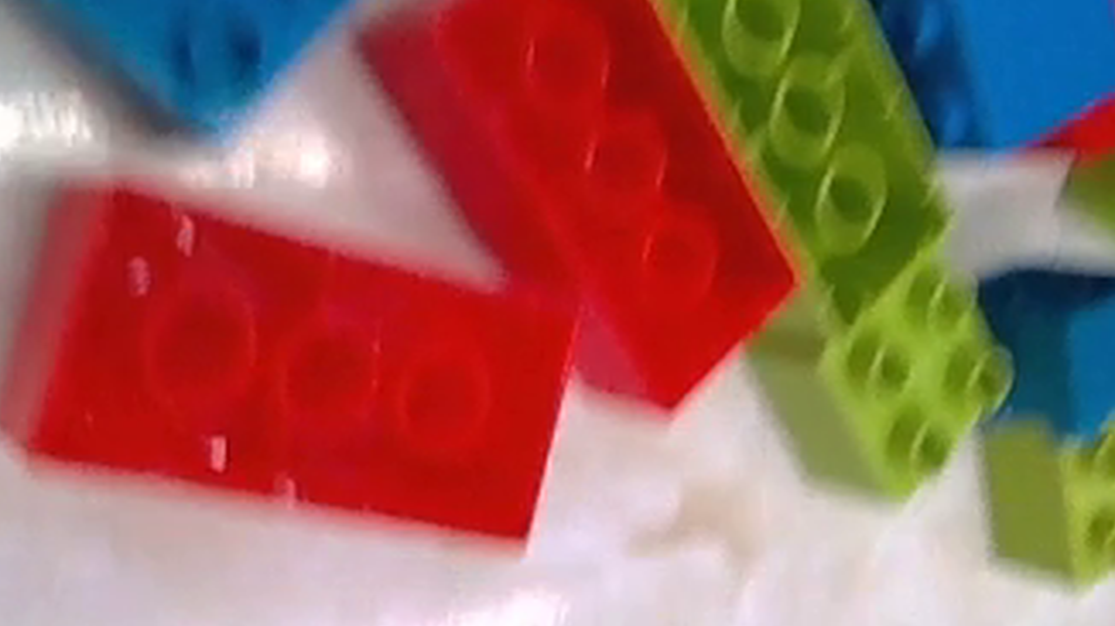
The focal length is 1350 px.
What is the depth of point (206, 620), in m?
0.172
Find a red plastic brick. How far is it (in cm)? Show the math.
Pixel: (542, 87)
Edge pixels: (484, 238), (707, 104)
Apparent size = √((707 − 484)² + (238 − 104)²) = 260 px
True size ≈ 3.5 cm
Depth = focal length × true size / apparent size = 1350 × 3.5 / 260 = 18.2 cm
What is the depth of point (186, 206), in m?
0.147
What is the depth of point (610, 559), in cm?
20.6
